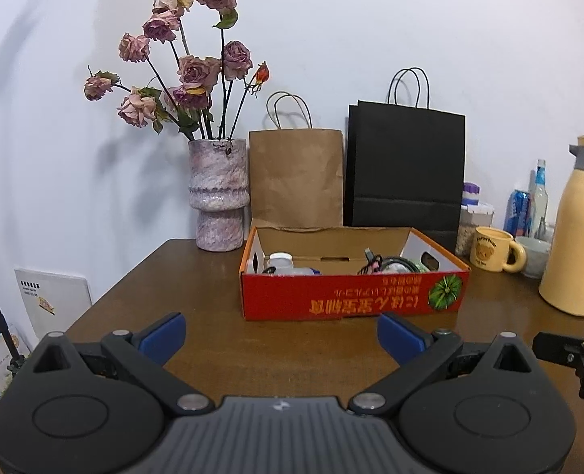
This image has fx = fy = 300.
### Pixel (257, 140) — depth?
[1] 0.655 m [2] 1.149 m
1

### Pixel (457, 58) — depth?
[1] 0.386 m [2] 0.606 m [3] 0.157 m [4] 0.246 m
2

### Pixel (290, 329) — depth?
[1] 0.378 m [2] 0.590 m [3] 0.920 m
1

